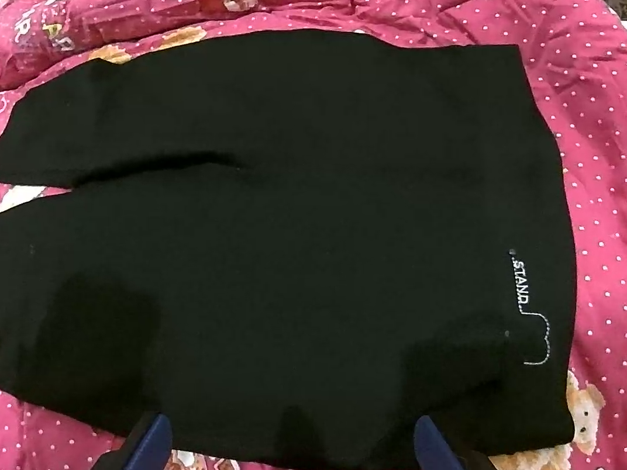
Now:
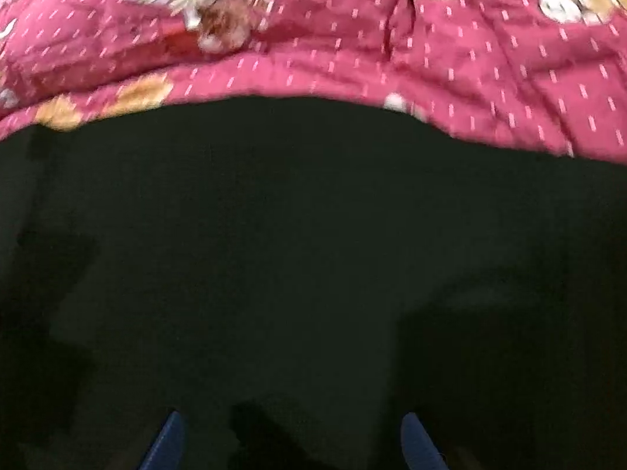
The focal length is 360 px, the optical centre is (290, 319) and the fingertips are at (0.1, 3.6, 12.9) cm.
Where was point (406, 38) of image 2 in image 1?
out of view
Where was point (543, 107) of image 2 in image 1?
[455, 26]
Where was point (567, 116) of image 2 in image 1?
[469, 28]
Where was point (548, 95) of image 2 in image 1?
[456, 18]
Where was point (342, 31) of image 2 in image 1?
out of view
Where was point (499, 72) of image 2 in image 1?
[425, 11]
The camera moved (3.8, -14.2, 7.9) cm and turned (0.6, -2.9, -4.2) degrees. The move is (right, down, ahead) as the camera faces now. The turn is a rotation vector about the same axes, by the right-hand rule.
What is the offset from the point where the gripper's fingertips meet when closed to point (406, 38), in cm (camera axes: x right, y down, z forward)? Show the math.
In image 1: out of view, so can't triangulate
Estimated depth ≈ 18.8 cm
Right of the camera ≈ 8.3 cm
Down from the camera ≈ -20.1 cm
From the fingertips = (right, down, depth) - fingertips = (8.3, -20.1, 18.8) - (0.1, 3.6, 12.9) = (8.2, -23.7, 5.9) cm
Between the fingers? no
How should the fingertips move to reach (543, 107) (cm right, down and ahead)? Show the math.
In image 1: (455, 26)
Lens distortion: too large to triangulate
Estimated depth ≈ 15.1 cm
Right of the camera ≈ 15.6 cm
Down from the camera ≈ -13.1 cm
From the fingertips = (right, down, depth) - fingertips = (15.6, -13.1, 15.1) - (0.1, 3.6, 12.9) = (15.5, -16.7, 2.2) cm
Between the fingers? no
